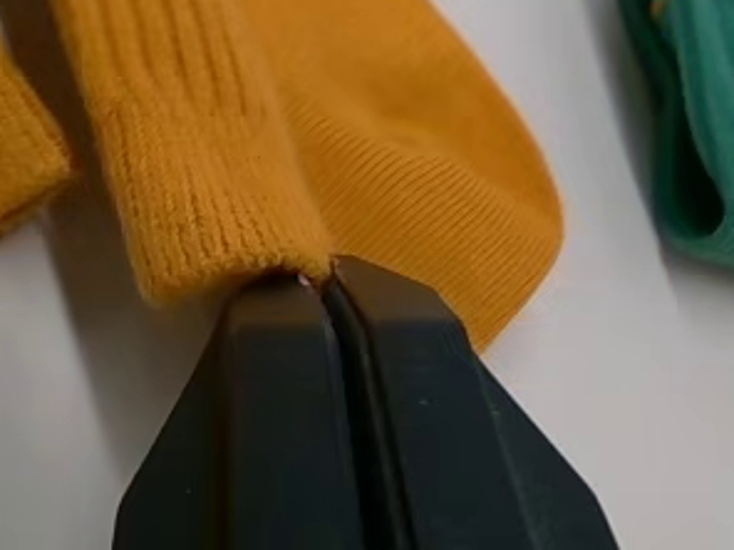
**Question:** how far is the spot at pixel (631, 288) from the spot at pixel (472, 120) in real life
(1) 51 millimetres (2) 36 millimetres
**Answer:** (1)

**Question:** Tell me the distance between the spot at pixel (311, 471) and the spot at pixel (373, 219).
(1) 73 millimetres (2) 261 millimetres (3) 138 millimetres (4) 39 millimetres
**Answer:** (1)

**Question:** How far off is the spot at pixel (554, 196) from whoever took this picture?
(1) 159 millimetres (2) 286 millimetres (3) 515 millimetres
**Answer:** (1)

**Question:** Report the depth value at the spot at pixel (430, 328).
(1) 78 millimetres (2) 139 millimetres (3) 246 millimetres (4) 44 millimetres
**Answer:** (1)

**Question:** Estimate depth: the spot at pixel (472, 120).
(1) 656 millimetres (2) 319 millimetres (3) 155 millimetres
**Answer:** (3)

